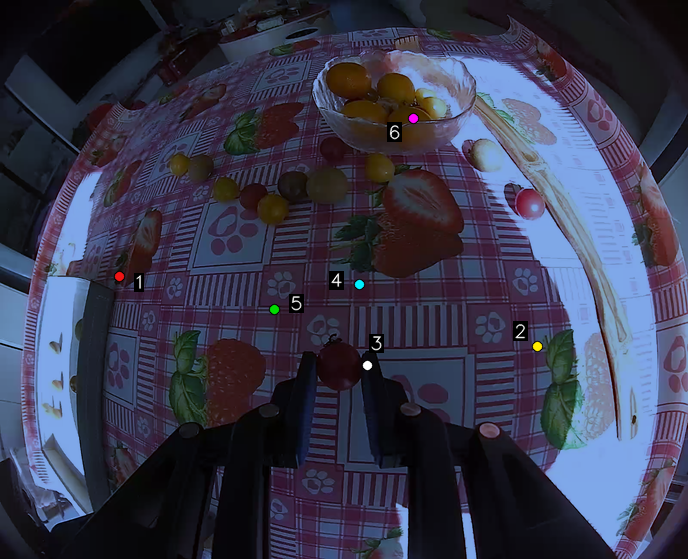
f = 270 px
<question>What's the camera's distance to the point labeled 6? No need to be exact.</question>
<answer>143 mm</answer>
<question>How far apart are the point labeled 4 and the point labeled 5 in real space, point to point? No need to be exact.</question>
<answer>54 mm</answer>
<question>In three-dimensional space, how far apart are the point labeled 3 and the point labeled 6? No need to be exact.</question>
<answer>155 mm</answer>
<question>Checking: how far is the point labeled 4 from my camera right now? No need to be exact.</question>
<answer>155 mm</answer>
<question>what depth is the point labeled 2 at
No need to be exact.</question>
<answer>121 mm</answer>
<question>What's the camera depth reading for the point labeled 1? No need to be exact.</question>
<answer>208 mm</answer>
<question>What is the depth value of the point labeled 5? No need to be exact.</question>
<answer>161 mm</answer>
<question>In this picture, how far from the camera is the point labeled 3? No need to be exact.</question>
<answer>105 mm</answer>
